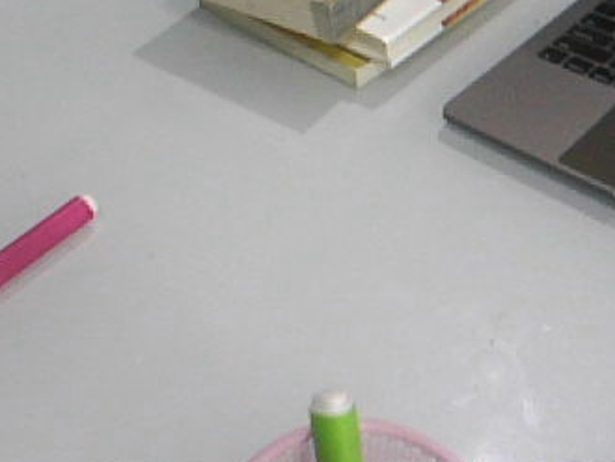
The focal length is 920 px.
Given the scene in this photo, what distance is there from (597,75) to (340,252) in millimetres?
227

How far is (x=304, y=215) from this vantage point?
530 millimetres

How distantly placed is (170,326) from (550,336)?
0.639 feet

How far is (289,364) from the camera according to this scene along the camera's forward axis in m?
0.45

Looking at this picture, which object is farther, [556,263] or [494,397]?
[556,263]

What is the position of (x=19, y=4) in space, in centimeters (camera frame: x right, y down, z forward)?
(-21.0, -16.4, 69.6)

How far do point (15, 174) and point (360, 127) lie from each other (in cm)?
21.1

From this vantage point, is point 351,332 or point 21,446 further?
point 351,332

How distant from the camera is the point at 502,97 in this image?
0.59 meters

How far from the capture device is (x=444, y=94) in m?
0.61

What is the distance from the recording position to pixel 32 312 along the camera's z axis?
0.48 meters

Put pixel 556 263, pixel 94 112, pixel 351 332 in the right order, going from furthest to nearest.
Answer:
pixel 94 112, pixel 556 263, pixel 351 332

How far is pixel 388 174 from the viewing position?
1.814 ft

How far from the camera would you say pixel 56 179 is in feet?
1.82

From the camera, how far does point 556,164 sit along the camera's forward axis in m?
0.54

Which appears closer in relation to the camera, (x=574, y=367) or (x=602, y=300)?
(x=574, y=367)

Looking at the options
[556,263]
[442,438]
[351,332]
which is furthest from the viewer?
[556,263]

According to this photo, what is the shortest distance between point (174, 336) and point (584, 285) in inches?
8.57

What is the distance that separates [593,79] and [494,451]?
0.955 ft

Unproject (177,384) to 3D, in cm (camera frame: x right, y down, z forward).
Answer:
(-6.3, 7.5, 44.6)

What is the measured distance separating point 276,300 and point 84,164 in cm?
16.2

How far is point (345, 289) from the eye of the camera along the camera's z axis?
48.8cm

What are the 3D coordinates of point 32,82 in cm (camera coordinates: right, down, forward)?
(-18.1, -9.7, 62.4)
